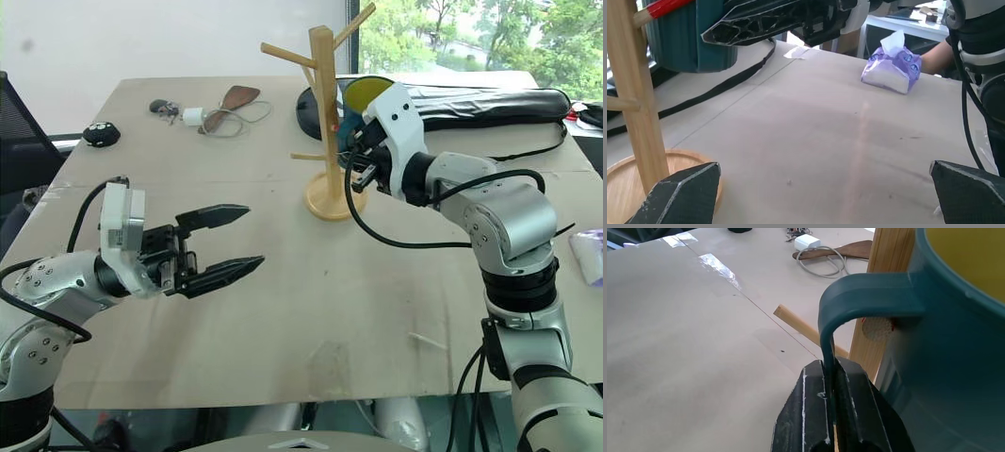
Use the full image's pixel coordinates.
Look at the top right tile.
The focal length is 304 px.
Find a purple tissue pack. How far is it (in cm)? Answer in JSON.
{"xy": [891, 67], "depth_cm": 53.7}
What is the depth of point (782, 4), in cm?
19.6
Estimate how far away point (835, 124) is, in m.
0.452
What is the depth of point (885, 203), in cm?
32.1
